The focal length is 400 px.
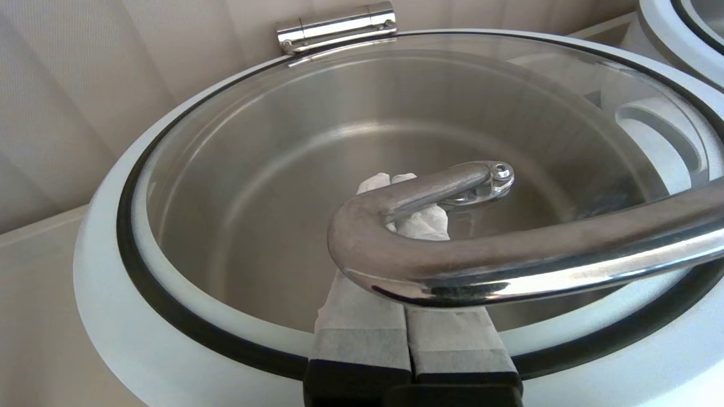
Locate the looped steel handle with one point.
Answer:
[517, 255]

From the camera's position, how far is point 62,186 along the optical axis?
1.313 feet

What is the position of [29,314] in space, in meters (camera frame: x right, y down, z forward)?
(-0.293, 0.098, 0.343)

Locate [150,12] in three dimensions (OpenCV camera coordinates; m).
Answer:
(-0.179, -0.162, 0.337)

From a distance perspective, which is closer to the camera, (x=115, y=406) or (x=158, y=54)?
(x=115, y=406)

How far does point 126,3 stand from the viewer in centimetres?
32.7

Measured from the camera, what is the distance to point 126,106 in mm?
378

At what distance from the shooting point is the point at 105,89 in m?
0.36

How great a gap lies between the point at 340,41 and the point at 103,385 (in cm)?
35.1

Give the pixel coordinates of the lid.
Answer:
(245, 190)

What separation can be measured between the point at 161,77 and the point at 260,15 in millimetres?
110

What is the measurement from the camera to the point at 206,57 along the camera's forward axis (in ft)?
1.24

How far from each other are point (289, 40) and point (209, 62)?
81 millimetres

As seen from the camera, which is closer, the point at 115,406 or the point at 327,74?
the point at 115,406

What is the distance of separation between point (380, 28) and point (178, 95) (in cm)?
20.5

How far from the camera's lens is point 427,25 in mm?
444

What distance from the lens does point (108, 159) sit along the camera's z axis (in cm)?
40.2

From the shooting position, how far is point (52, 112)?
1.164 feet
